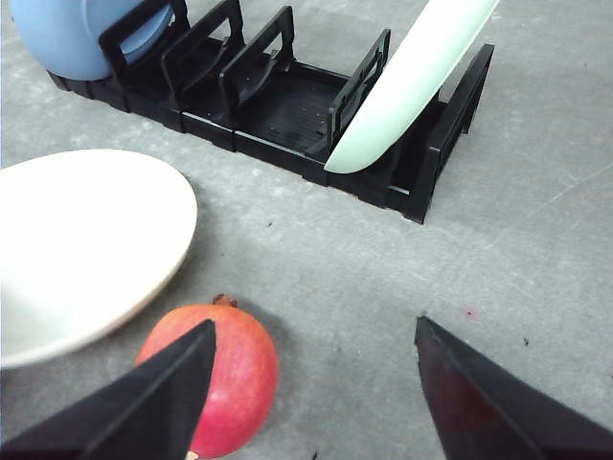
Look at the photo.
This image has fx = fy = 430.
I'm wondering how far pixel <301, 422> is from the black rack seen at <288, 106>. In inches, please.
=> 10.6
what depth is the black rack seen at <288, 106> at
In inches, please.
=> 15.8
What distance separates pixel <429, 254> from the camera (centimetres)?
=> 31.4
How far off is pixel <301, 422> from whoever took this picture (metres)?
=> 0.258
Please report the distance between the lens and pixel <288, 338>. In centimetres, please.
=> 28.6
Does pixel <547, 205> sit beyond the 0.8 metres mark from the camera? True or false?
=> False.
